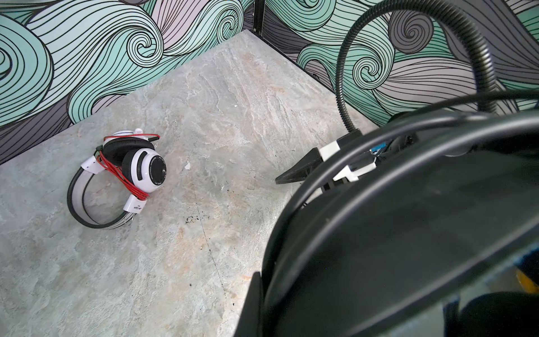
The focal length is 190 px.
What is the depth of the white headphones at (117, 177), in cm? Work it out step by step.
Actual span ≈ 15.8 cm
Opposite edges: (90, 156), (146, 200)
Span in pixels = sqrt((146 - 90)^2 + (200 - 156)^2) = 71 px
Depth = focal length * actual span / span in pixels = 190 * 15.8 / 71 = 42.3 cm
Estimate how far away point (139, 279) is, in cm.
40.5
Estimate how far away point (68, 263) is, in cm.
39.9
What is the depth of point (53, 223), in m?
0.42
